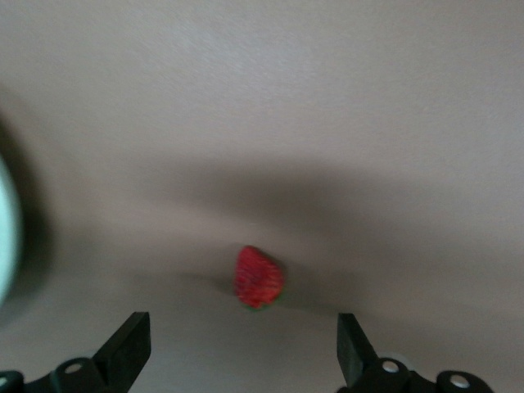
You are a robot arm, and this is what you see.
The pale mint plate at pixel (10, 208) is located fourteen centimetres from the end effector's fingertips.
